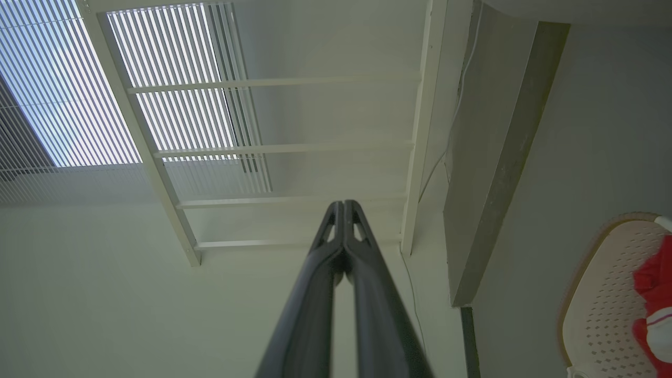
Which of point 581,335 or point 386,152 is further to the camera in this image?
point 386,152

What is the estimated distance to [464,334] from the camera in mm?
933

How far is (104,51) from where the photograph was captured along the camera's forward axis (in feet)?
2.04

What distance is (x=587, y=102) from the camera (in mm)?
466

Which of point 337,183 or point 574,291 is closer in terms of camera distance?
point 574,291

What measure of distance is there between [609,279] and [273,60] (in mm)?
962

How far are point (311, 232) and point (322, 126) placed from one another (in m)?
0.41

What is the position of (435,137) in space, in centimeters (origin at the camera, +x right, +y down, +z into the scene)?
(37.4, -18.7, 96.1)

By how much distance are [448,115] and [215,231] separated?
3.257 feet

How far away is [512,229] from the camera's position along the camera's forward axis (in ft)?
2.31

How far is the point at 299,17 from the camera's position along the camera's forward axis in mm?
793

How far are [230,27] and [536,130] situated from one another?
33.38 inches

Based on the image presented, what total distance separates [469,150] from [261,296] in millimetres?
898

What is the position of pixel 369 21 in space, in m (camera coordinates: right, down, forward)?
(0.107, -0.524, 0.803)

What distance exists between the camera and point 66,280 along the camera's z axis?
1.02 meters

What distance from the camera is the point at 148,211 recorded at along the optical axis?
1.10 metres

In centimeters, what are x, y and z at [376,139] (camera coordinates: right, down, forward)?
(16.0, -18.6, 100.3)

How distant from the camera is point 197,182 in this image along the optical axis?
1034 mm

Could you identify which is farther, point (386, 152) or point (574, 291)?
point (386, 152)

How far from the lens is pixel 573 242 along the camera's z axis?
1.680 ft

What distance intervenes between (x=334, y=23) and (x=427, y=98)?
1.285 ft
